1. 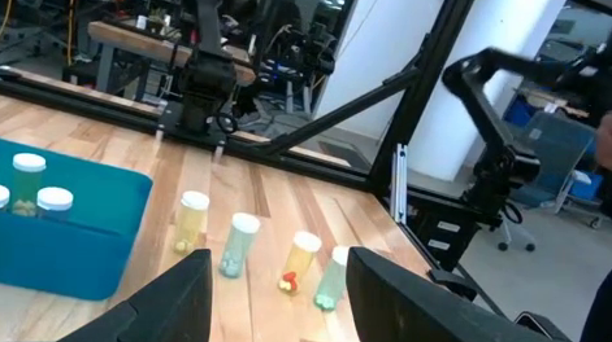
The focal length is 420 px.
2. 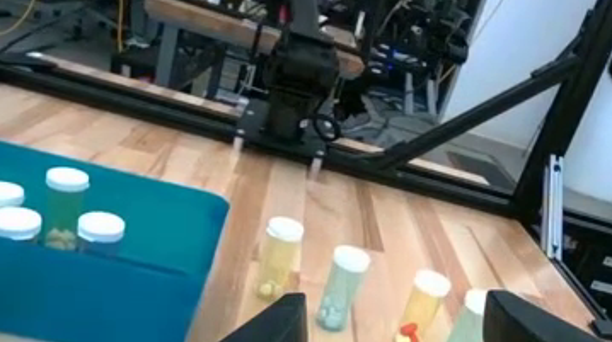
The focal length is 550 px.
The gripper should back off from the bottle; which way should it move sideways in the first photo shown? right
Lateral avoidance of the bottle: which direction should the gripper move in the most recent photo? right
